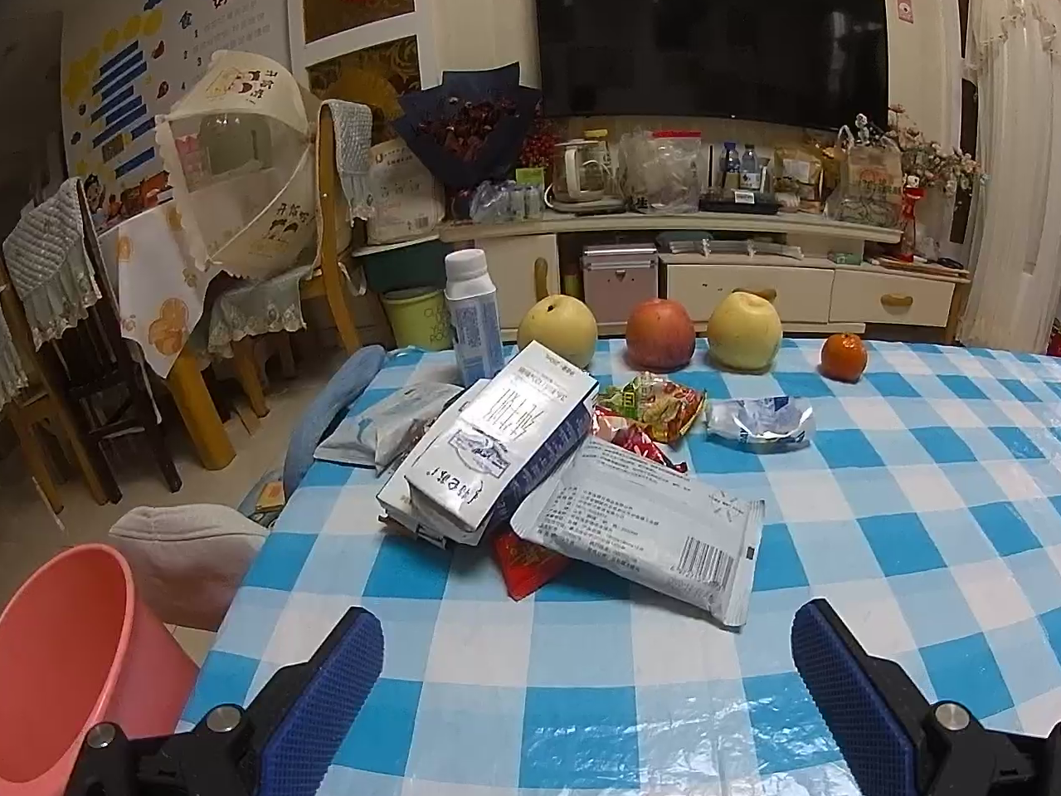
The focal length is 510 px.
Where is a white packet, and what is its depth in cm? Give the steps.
Position in the image: (618, 510)
Edges: (548, 479), (753, 567)
Span in pixels = sqrt((753 - 548)^2 + (567 - 479)^2) = 223 px
True span ≈ 13.8 cm
Distance from the camera = focal length * true span / span in pixels = 510 * 13.8 / 223 = 31.6 cm
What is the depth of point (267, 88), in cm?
81.4
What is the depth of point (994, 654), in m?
0.217
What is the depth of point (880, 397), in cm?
45.5
